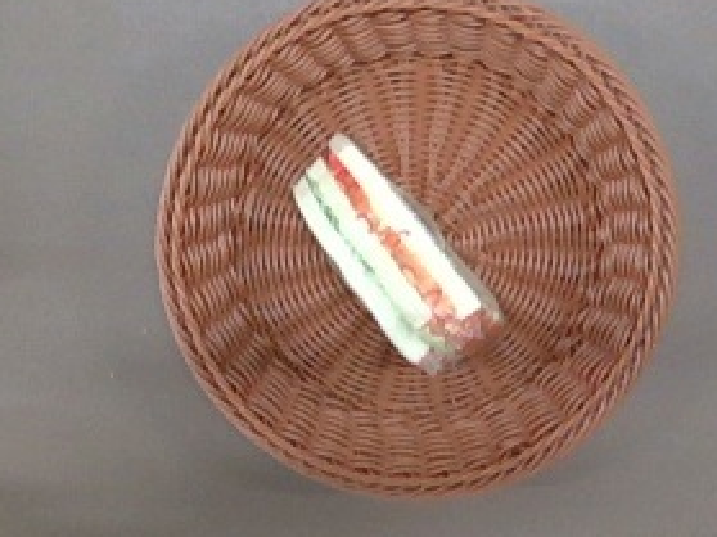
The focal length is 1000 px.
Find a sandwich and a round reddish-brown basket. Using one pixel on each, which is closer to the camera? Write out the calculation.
Sandwich: pixel (391, 253), depth ≈ 51.7 cm
Round reddish-brown basket: pixel (240, 366), depth ≈ 59.6 cm
Compare the depths: 51.7 < 59.6
Closer to the camera: sandwich
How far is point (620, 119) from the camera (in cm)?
54.0
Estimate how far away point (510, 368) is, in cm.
61.5
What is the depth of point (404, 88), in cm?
58.3
